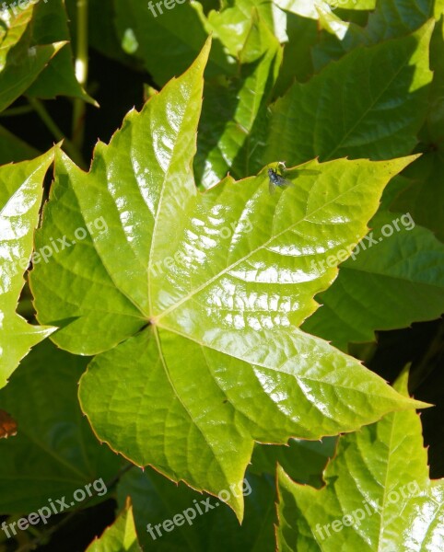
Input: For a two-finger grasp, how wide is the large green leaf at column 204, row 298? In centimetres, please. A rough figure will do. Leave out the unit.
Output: 12
